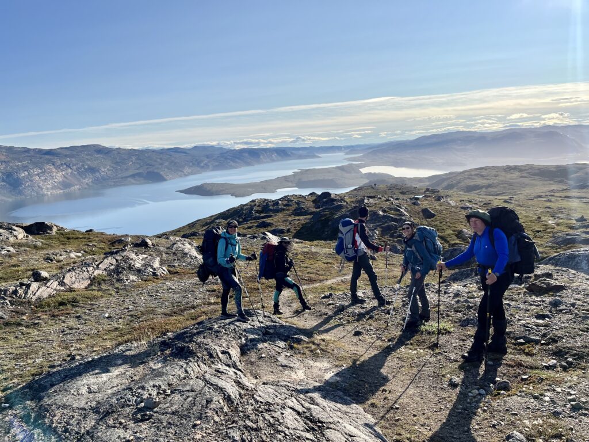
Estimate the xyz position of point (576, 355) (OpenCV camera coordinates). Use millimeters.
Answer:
(7062, 3369, 8969)

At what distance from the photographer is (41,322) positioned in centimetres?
1623

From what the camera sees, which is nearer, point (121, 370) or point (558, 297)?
point (121, 370)

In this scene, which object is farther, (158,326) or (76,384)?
(158,326)

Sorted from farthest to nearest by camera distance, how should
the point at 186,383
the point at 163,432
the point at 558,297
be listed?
the point at 558,297 → the point at 186,383 → the point at 163,432

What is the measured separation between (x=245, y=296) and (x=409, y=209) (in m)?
63.0

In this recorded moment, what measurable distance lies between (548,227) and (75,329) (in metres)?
66.2

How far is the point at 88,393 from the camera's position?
8.12 meters

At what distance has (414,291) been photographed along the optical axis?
12164 mm

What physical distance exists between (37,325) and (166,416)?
41.3 ft

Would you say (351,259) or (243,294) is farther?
(243,294)

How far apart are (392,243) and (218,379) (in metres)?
44.8

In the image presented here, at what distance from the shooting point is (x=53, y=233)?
44969 mm

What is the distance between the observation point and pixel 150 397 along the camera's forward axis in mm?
7570

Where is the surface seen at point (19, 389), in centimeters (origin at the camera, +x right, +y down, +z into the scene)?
(-684, 419, 891)

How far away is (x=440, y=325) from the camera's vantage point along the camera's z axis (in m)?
12.2

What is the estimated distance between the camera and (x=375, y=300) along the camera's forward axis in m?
16.4

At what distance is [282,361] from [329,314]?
5.26m

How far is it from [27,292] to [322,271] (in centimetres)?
1828

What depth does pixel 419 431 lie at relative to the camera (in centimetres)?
748

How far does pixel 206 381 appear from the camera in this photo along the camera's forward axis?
8164mm

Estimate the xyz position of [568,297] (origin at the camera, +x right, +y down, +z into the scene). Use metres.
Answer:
(10.03, 2.79, 13.09)

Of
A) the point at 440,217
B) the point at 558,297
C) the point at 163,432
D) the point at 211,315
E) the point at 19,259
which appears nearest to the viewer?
the point at 163,432
